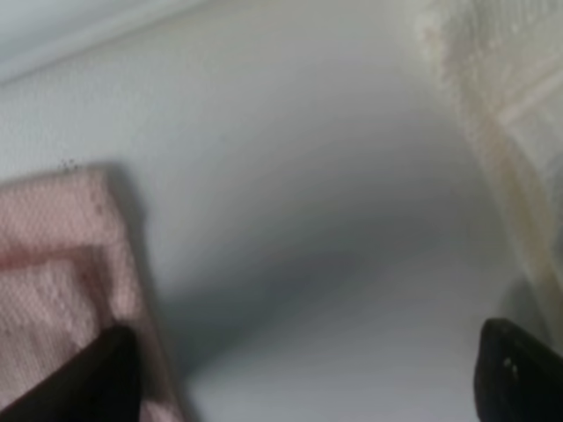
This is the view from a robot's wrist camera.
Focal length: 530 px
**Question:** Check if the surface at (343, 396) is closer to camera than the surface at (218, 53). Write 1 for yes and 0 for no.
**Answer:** 0

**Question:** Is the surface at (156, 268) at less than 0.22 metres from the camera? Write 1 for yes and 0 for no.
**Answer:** 1

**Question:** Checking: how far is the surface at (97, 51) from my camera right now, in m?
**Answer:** 0.095

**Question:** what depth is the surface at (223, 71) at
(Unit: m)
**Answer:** 0.097

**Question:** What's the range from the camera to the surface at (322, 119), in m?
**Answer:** 0.102

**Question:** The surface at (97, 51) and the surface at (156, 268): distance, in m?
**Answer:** 0.044

